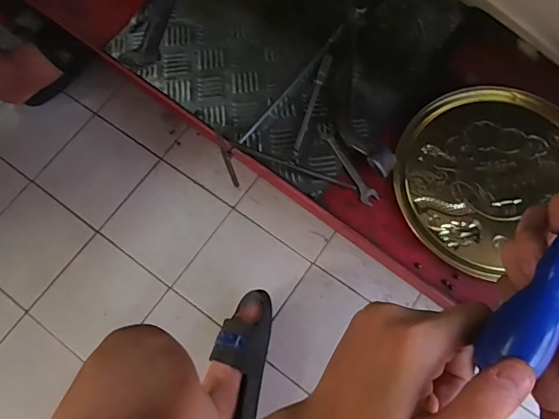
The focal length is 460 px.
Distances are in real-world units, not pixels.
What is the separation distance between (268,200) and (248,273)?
0.514 feet

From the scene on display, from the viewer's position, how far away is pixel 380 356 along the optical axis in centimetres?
22.4

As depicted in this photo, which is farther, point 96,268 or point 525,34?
point 96,268

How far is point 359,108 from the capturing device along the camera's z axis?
0.62 metres

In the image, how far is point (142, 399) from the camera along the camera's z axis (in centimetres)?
32.5

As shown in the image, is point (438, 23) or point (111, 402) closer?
point (111, 402)

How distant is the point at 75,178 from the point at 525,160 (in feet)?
2.88

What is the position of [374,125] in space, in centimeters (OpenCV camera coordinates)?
(12.8, -11.3, 61.2)

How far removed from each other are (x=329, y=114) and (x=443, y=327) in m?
0.45

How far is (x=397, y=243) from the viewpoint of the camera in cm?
56.2

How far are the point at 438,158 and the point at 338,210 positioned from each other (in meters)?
0.15

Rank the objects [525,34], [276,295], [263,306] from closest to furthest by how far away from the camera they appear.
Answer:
[525,34] < [263,306] < [276,295]

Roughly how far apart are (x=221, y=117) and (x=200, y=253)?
363 mm

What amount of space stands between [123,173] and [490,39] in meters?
0.75

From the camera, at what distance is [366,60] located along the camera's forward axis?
65.0cm

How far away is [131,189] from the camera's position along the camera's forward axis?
98.6 centimetres

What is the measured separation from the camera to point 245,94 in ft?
2.15

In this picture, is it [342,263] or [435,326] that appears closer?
[435,326]

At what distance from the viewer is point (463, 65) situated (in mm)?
643

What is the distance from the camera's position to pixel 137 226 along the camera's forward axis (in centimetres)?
95.5

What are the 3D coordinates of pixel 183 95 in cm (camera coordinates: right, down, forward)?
(-13.8, -16.2, 66.1)

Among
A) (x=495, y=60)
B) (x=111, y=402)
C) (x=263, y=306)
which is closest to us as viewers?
(x=111, y=402)

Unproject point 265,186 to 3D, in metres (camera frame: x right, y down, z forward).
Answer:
(-0.028, -0.048, 0.955)
